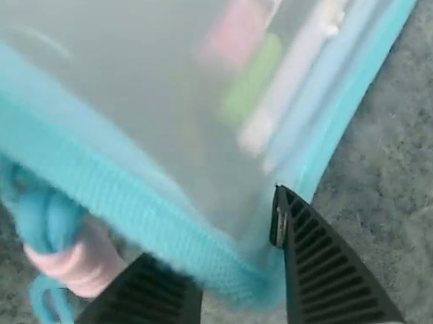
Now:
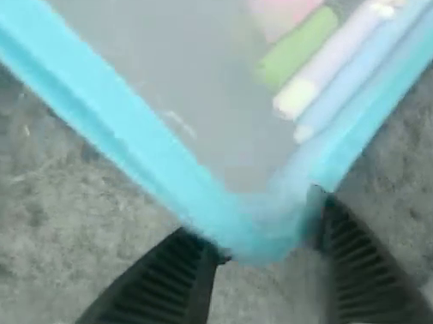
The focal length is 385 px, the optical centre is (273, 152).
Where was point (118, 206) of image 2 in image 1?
hidden
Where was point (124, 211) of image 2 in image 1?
hidden
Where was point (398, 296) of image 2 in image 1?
on the gripper
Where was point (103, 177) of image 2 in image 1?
hidden
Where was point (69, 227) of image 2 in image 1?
hidden
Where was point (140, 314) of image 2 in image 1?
on the gripper
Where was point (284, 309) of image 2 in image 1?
out of view
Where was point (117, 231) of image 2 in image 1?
out of view
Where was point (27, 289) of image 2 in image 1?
out of view
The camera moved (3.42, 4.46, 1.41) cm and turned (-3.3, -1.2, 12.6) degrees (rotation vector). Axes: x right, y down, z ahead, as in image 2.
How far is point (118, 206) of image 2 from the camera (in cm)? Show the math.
Match in image 1: hidden, so can't triangulate
Depth by eye ≈ 16.9 cm
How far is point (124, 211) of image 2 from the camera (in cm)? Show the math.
Match in image 1: hidden, so can't triangulate
Depth by eye ≈ 16.9 cm
